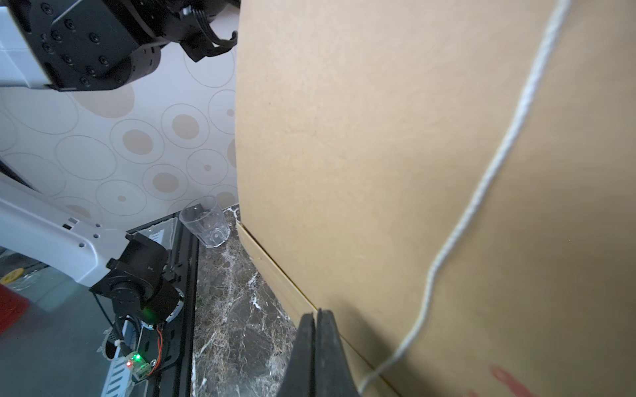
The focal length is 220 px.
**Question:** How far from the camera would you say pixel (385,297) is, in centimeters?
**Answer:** 8.8 centimeters

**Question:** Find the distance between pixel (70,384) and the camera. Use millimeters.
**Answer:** 347 millimeters

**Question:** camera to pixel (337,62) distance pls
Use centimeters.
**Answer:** 7.9 centimeters

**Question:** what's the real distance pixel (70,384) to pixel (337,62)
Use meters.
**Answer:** 0.573 meters

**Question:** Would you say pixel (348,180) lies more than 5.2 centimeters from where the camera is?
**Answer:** Yes

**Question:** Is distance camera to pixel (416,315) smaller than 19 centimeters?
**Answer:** Yes

